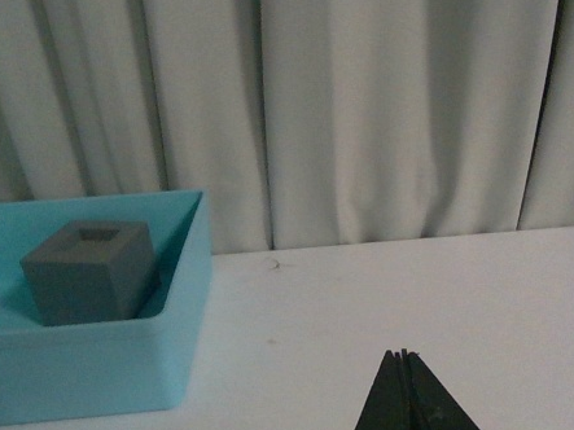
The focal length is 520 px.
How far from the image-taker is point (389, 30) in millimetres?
552

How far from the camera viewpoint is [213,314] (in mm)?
568

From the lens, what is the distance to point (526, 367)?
1.493ft

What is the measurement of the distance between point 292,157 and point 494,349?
0.305 m

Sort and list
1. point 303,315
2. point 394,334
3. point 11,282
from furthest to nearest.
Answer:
1. point 11,282
2. point 303,315
3. point 394,334

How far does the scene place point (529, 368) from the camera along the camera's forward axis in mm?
453

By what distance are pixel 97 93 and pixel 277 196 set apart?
0.733ft

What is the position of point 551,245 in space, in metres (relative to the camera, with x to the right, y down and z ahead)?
(0.345, 0.039, 0.641)

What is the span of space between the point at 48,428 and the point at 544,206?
613 millimetres

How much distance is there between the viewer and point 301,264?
2.117 ft

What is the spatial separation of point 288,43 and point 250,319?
0.950ft

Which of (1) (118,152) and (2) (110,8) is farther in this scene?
(1) (118,152)

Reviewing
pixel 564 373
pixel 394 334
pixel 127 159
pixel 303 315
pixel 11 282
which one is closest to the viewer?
pixel 564 373

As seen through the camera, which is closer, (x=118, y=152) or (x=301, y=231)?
(x=118, y=152)

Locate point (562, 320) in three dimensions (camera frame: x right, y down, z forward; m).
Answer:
(0.289, 0.110, 0.508)

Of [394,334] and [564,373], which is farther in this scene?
[394,334]

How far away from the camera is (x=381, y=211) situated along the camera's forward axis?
0.665 meters

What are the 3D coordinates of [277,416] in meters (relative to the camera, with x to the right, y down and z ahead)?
(-0.008, 0.172, 0.432)

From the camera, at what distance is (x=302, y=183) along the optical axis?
2.060 ft

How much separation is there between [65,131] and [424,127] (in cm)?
40.4

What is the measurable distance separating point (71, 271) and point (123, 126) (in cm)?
16.5

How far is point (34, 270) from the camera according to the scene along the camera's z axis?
51.7 cm

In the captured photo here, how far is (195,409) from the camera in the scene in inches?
17.59
